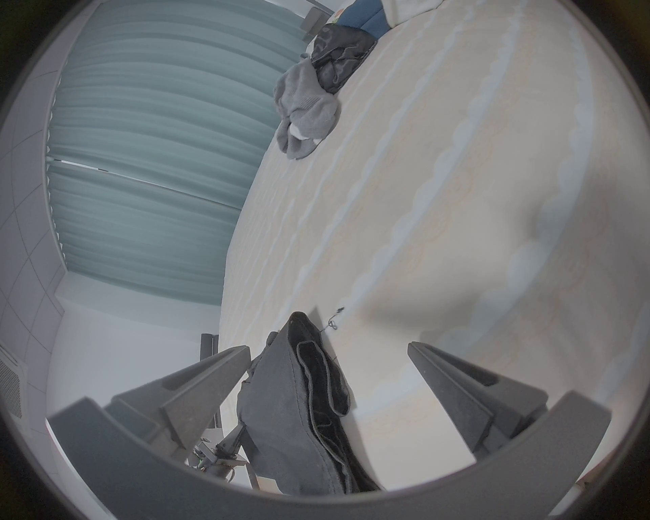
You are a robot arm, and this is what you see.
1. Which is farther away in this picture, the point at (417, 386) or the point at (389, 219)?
point at (389, 219)
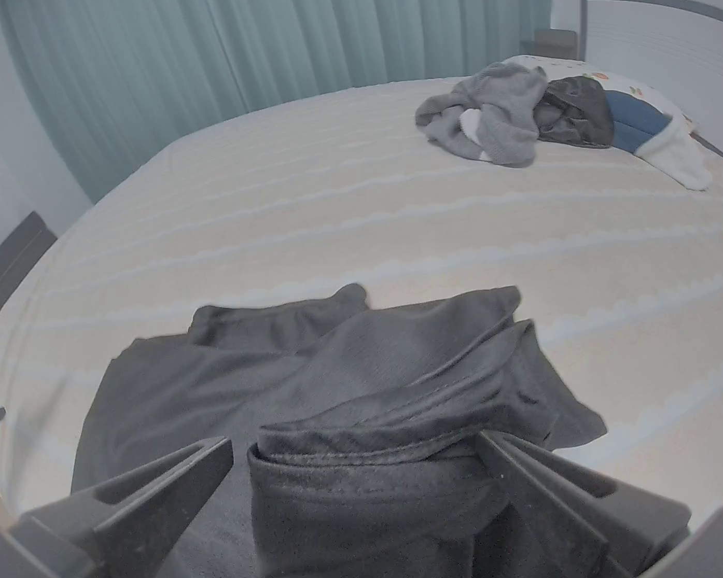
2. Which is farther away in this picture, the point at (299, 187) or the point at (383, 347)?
point at (299, 187)
